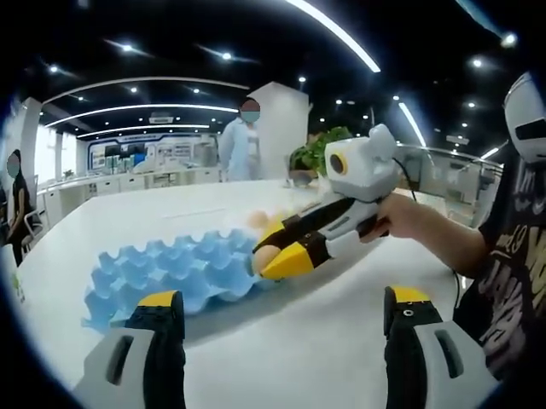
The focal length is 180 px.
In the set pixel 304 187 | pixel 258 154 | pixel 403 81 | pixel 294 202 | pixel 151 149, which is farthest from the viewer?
pixel 151 149

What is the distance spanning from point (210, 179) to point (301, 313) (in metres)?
2.744

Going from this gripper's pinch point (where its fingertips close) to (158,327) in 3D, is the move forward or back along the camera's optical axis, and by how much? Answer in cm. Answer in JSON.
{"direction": "back", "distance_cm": 6.8}

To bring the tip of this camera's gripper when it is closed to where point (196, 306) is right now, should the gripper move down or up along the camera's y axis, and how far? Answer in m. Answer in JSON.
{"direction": "down", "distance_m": 0.030}

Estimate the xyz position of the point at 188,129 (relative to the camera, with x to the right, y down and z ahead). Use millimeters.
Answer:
(-3118, -2687, 5105)

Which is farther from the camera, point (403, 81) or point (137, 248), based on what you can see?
point (403, 81)

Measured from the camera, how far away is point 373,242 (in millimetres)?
325

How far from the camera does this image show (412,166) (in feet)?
15.179

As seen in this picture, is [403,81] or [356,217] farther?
[403,81]

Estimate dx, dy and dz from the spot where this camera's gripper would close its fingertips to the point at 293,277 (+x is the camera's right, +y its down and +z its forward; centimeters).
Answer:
(1.9, 3.7, 9.5)

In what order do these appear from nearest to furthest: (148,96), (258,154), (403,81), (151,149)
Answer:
1. (258,154)
2. (403,81)
3. (148,96)
4. (151,149)

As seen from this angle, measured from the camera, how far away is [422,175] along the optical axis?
443.4cm

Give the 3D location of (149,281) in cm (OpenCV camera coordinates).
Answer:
(-12.3, 6.9, 12.7)

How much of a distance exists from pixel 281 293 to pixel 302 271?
5.0 cm

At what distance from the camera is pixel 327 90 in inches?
135.52

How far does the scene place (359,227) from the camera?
0.165m

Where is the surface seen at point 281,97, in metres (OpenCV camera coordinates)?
(0.013, -2.328, 3.277)

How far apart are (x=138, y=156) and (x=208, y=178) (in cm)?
160.1

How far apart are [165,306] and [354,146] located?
20.6 cm

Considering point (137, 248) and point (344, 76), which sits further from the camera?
point (344, 76)

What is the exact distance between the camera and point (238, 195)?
2.435ft

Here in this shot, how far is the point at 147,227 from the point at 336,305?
0.410 meters

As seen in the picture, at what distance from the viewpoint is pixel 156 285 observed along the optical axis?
4.98 inches

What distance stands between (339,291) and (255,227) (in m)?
0.169

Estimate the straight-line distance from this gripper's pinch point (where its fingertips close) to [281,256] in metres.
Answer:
0.042

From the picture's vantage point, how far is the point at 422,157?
14.079ft

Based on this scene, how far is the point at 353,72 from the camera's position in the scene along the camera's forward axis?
2.609 m
